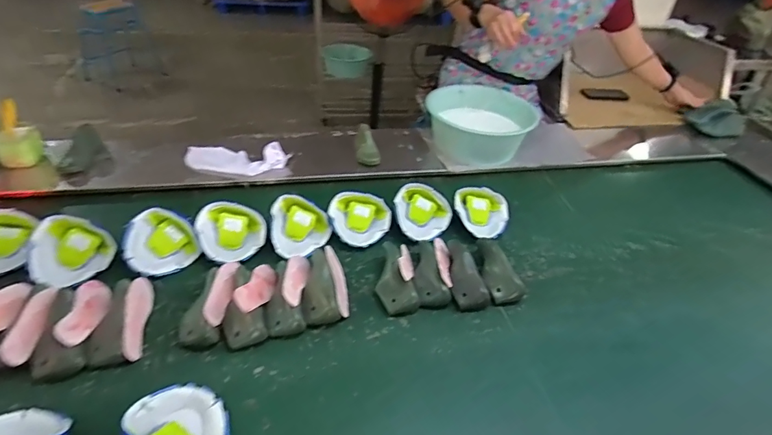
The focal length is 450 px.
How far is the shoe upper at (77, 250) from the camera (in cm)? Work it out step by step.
Edge pixels: (28, 250), (117, 250)
True size ~ 16.6 cm
Size in the image = 117 - 28 = 89 px
Distance = focal length * true size / size in the image = 450 * 16.6 / 89 = 83.9 cm
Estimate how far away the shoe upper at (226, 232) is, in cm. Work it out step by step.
Edge pixels: (194, 228), (267, 228)
True size ~ 15.2 cm
Size in the image = 267 - 194 = 73 px
Distance = focal length * true size / size in the image = 450 * 15.2 / 73 = 93.7 cm
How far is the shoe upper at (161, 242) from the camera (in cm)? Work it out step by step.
Edge pixels: (121, 246), (199, 247)
True size ~ 15.2 cm
Size in the image = sqrt((199 - 121)**2 + (247 - 246)**2) = 78 px
Distance = focal length * true size / size in the image = 450 * 15.2 / 78 = 87.7 cm
